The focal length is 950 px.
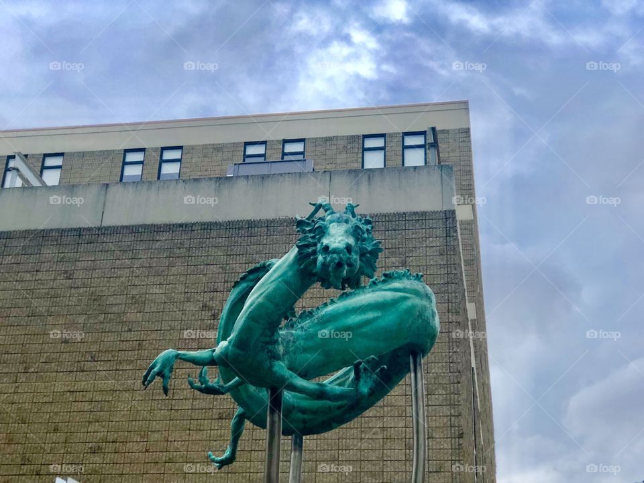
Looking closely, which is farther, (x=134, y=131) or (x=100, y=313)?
(x=134, y=131)

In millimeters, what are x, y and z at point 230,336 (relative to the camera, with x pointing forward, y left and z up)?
(9633, 929, -963)

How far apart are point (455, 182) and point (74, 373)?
1541 centimetres

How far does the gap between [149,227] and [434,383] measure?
9069 mm

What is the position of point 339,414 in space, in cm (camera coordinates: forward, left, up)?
(1023, -19, -186)

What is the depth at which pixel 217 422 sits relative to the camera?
2270cm

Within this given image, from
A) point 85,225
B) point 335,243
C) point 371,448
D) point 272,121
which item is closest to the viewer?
point 335,243

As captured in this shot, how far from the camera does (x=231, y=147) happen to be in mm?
34750

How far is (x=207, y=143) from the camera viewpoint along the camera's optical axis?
115ft

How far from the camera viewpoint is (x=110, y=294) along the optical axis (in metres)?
25.0

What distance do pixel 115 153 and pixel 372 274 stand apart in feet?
90.5

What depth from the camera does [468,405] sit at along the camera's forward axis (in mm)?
22766

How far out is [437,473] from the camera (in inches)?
832

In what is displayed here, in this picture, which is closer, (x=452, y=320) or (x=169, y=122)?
(x=452, y=320)

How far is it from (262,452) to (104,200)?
8.81 metres

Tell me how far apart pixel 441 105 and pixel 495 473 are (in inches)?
622

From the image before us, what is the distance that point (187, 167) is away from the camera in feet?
114

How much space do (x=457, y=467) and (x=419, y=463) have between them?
11996mm

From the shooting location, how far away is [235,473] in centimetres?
2212

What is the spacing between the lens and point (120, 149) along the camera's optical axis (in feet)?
118

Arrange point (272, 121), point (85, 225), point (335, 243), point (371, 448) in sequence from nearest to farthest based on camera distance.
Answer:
1. point (335, 243)
2. point (371, 448)
3. point (85, 225)
4. point (272, 121)

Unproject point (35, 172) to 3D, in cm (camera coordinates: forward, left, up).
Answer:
(3359, 1012, 246)

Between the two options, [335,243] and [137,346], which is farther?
[137,346]
